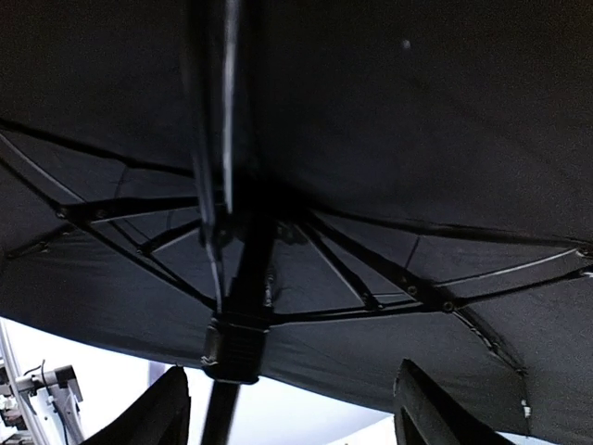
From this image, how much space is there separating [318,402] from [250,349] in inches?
30.40

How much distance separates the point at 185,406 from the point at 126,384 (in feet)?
2.438

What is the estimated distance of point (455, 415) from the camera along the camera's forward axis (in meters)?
0.059

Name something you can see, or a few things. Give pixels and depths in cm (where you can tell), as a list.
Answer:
- black canopy (417, 111)
- ribs (393, 270)
- runner (233, 348): 9.3 cm

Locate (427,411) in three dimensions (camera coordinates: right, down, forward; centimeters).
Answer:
(3.6, 4.9, 6.7)

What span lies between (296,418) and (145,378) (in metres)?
0.387

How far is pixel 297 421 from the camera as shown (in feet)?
2.315

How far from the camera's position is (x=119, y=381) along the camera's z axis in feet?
2.091

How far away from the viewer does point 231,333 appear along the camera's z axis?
9.4 centimetres

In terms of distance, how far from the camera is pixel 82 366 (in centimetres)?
61.9

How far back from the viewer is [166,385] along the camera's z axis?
77 mm

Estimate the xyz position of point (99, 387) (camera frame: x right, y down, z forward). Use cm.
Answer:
(-46.7, 41.1, 61.9)

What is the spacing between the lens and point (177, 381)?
0.083 metres

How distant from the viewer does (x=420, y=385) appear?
7.4 centimetres
